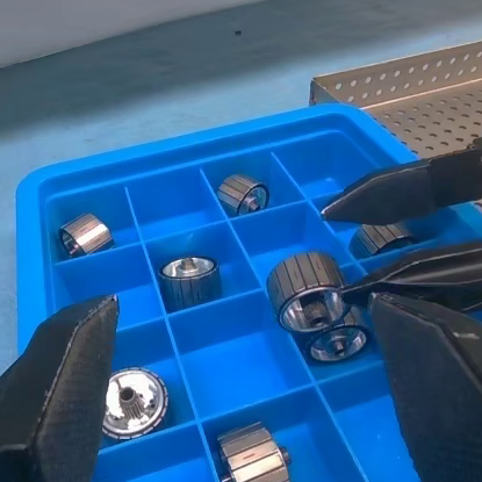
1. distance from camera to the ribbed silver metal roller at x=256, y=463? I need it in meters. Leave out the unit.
0.171
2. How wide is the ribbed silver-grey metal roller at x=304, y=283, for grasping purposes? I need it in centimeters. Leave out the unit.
3.3
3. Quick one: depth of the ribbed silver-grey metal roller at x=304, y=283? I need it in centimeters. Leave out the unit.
20.1
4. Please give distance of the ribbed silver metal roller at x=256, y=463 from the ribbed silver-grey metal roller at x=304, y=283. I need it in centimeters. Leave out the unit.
7.7
